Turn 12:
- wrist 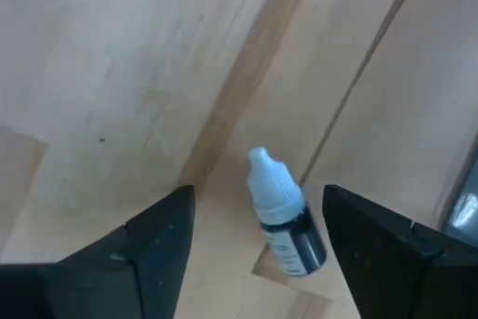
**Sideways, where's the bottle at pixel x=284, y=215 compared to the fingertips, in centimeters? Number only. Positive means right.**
0.5

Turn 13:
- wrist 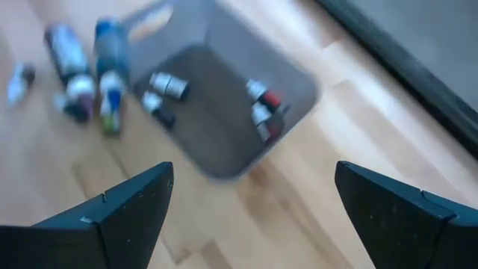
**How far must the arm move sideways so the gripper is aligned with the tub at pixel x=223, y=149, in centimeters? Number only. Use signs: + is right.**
-2.8

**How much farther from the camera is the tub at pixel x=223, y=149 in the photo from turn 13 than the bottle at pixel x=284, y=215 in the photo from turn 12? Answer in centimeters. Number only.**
18.5

